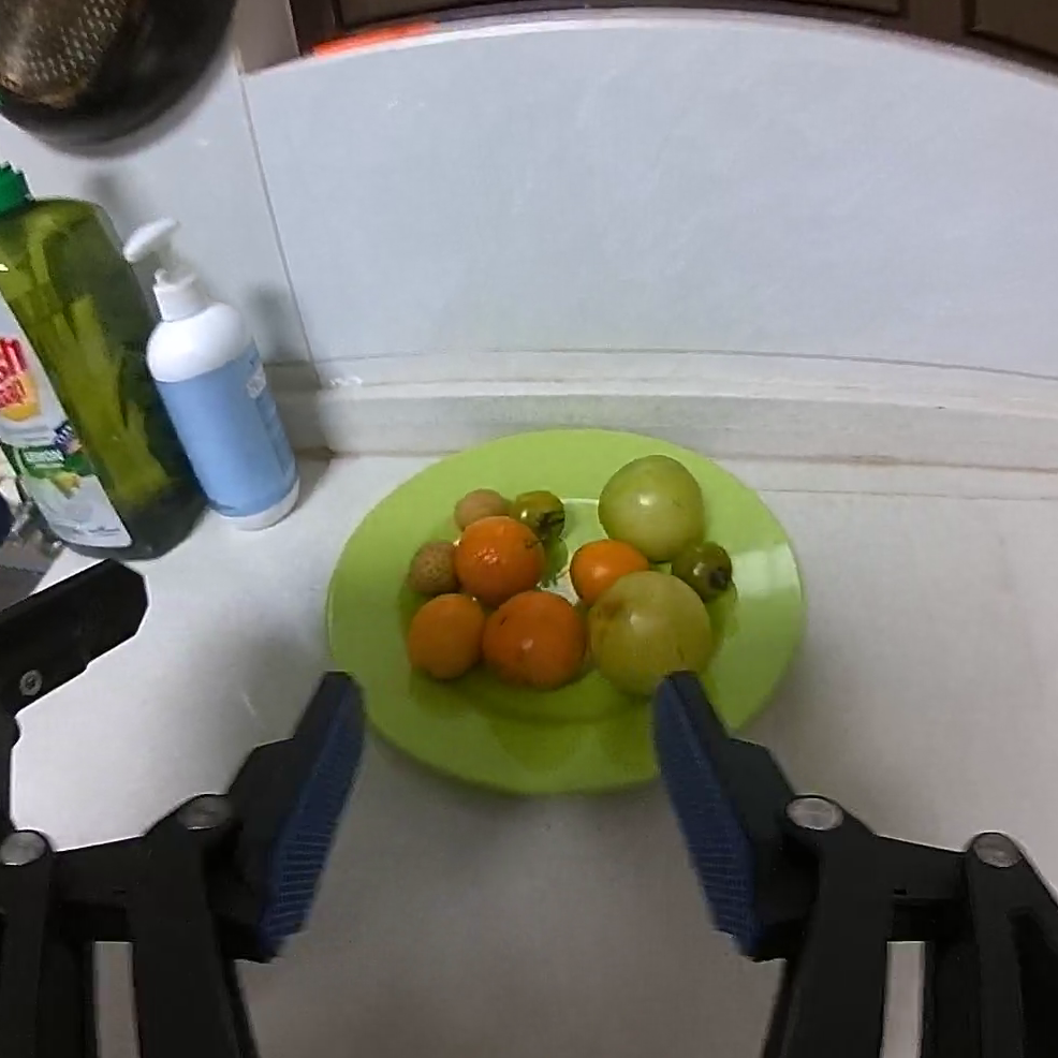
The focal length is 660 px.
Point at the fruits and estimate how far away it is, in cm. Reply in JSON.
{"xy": [531, 638], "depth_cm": 25.5}
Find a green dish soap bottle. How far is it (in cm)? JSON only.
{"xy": [69, 370], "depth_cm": 28.3}
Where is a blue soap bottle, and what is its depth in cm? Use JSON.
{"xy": [224, 423], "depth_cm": 32.8}
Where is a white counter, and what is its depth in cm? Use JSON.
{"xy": [982, 734], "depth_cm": 22.3}
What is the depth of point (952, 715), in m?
0.23
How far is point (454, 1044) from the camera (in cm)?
16.6
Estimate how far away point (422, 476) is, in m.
0.37
